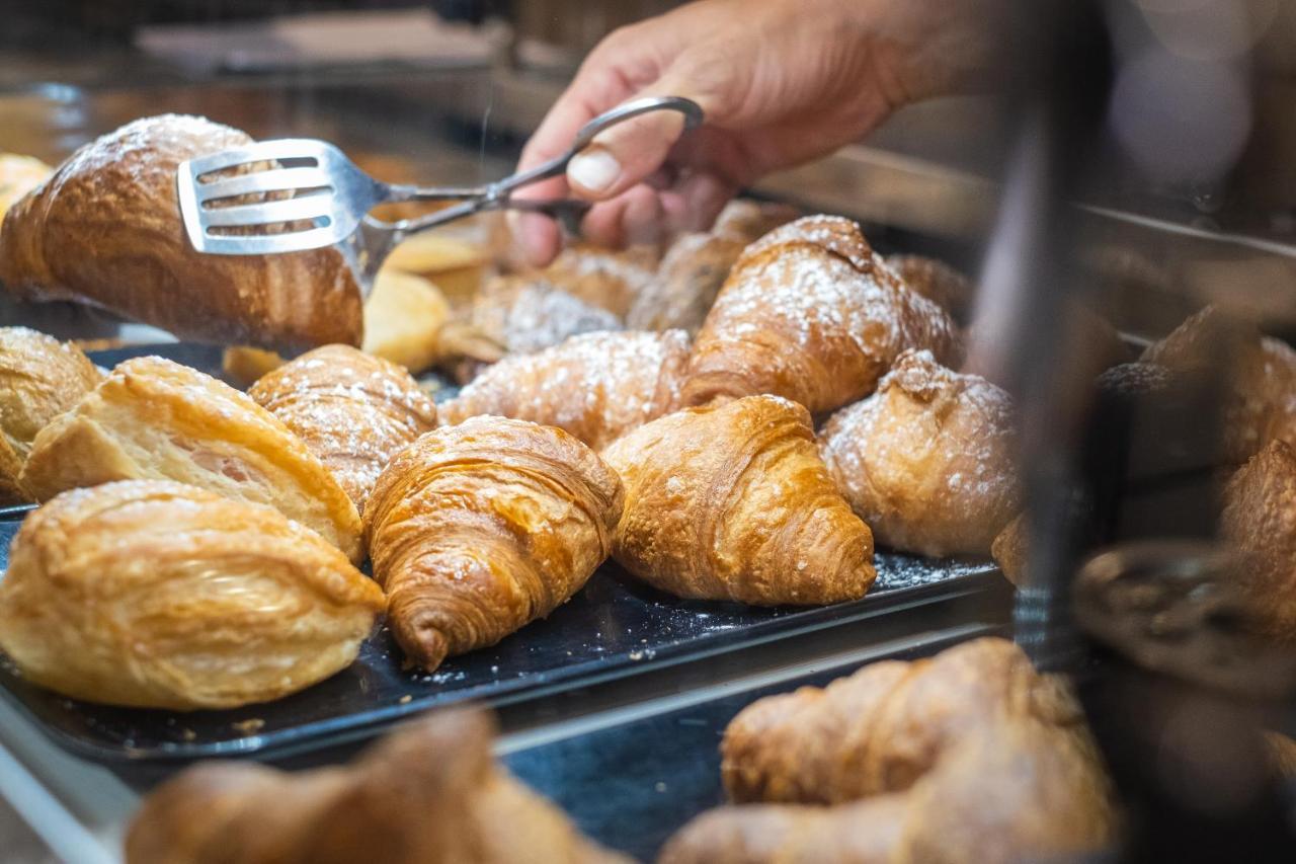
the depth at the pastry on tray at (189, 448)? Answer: Looks like 67 cm.
